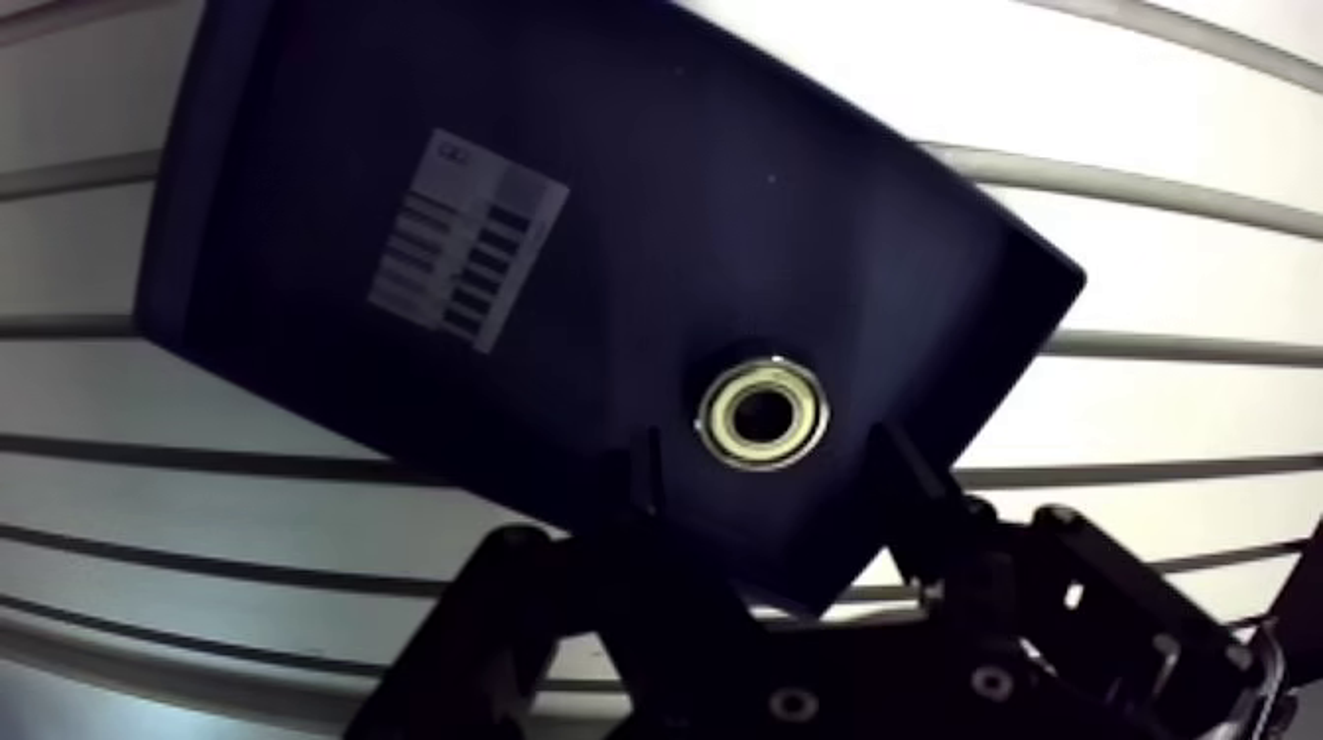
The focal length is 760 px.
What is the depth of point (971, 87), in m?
0.167
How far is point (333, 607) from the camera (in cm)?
25.5
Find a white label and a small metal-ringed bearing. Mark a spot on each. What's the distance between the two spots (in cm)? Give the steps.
White label: at (479, 207), depth ≈ 17.8 cm
Small metal-ringed bearing: at (764, 384), depth ≈ 19.0 cm
Difference in the image plane ≈ 8.3 cm
Depth difference = 19.0 − 17.8 = 1.2 cm
Total distance = √(difference in the image plane² + depth difference²) = √(8.3² + 1.2²) = 8.4 cm
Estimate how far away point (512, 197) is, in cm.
17.7
